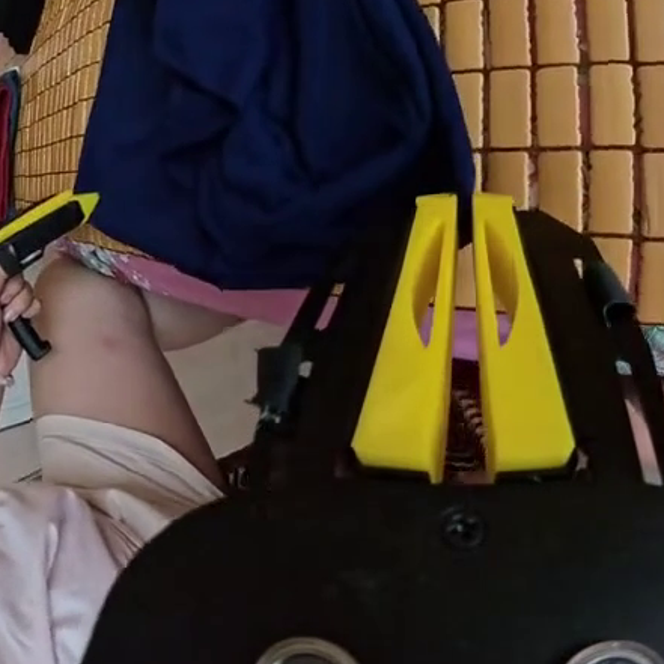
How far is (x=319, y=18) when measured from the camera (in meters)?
0.173

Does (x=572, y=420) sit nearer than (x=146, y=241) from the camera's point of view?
Yes

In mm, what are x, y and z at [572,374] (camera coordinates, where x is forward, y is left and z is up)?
(66, -40, -9)

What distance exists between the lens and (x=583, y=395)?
0.063m

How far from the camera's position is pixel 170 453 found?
416 mm

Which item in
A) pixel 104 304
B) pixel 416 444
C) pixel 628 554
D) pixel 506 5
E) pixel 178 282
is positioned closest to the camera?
pixel 628 554

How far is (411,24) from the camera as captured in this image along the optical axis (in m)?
0.147

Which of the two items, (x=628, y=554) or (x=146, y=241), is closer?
(x=628, y=554)

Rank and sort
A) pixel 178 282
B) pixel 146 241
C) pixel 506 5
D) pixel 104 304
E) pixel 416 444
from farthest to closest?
pixel 104 304
pixel 178 282
pixel 146 241
pixel 506 5
pixel 416 444

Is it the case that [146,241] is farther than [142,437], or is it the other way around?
[142,437]

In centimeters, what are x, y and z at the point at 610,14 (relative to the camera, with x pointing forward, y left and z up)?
(11.3, -11.2, 13.0)

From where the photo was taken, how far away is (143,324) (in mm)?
514

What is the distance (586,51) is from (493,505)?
7.08 inches

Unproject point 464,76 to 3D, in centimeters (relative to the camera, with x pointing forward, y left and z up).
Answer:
(16.2, -5.7, 11.7)

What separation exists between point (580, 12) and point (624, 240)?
4.17 inches

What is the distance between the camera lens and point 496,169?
169mm

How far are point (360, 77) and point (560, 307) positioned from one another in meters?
0.154

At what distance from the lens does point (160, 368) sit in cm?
49.4

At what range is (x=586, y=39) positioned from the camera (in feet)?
0.409

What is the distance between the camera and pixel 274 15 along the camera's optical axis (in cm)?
18.9

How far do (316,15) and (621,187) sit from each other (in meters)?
0.171

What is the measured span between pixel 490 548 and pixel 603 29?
0.191 meters
